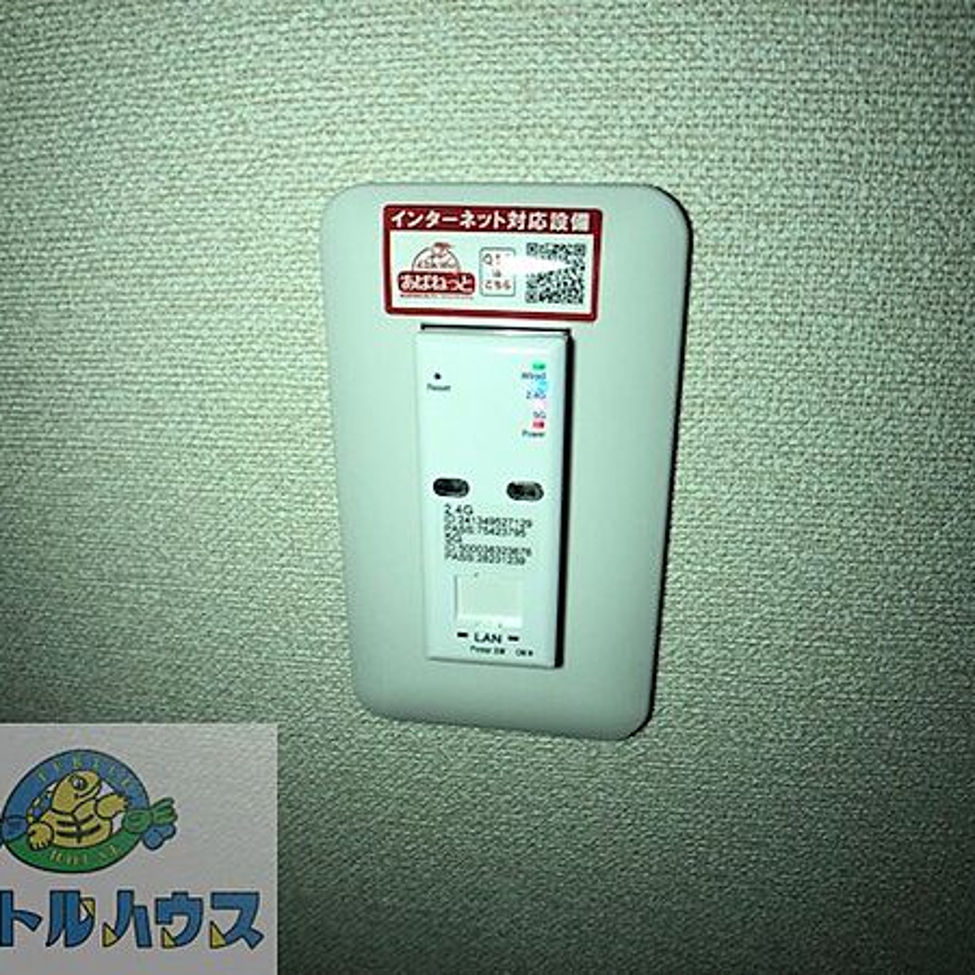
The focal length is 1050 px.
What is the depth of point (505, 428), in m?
0.205
